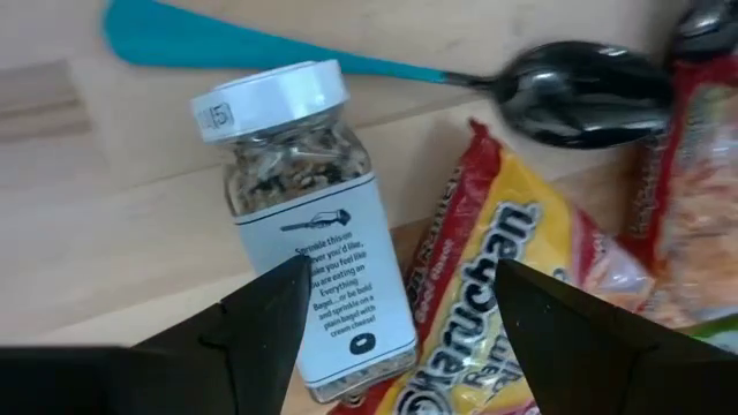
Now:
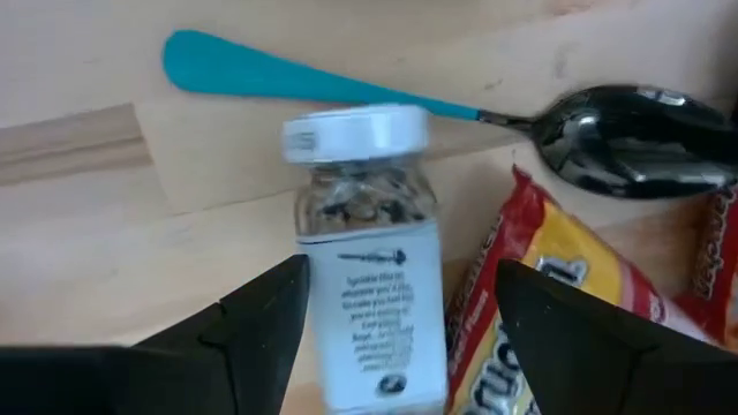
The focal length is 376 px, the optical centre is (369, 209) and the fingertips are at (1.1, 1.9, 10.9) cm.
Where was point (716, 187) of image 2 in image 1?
[651, 132]
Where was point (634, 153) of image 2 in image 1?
[585, 106]
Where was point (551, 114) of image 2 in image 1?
[509, 72]
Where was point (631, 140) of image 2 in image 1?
[582, 93]
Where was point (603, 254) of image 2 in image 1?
[555, 197]
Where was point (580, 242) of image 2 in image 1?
[535, 187]
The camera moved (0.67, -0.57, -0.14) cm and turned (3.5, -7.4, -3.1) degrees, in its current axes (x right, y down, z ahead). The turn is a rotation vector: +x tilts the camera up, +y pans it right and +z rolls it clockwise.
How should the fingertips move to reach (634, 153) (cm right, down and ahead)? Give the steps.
In image 1: (585, 106)
Lens distortion: small
Without the rotation = (585, 106) rotated by (-3.5, 7.4, 3.1) degrees = (657, 136)
Shift in x = 657 − 634 = 23 px
Pixels from centre = 657 − 369 = 288 px
Depth = (focal length × move right − pixels from centre × move ahead) / shift = (376 × 0.67 − 288 × (-0.14)) / 23 = (251.92 − (-40.32)) / 23 = 292.24 / 23 = 12.7 cm
Right of the camera = (x − centre x) × depth / focal length = (634 − 369) × 12.7 / 376 = 9.0 cm
Down from the camera = (y − centre y) × depth / focal length = (153 − 209) × 12.7 / 376 = -1.9 cm
From the fingertips = (right, down, depth) − fingertips = (9.0, -1.9, 12.7) − (1.1, 1.9, 10.9) = (7.9, -3.8, 1.8) cm
If I closed now, would that point be between the fingertips? no
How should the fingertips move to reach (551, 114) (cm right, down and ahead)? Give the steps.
In image 1: (509, 72)
Lens distortion: small
Without the rotation = (509, 72) rotated by (-3.5, 7.4, 3.1) degrees = (571, 100)
Shift in x = 571 − 551 = 20 px
Pixels from centre = 571 − 369 = 202 px
Depth = (focal length × move right − pixels from centre × move ahead) / shift = (376 × 0.67 − 202 × (-0.14)) / 20 = (251.92 − (-28.28)) / 20 = 280.2 / 20 = 14.0 cm
Right of the camera = (x − centre x) × depth / focal length = (551 − 369) × 14.0 / 376 = 6.8 cm
Down from the camera = (y − centre y) × depth / focal length = (114 − 209) × 14.0 / 376 = -3.5 cm
From the fingertips = (right, down, depth) − fingertips = (6.8, -3.5, 14.0) − (1.1, 1.9, 10.9) = (5.7, -5.4, 3.1) cm
If I closed now, would that point be between the fingertips? no
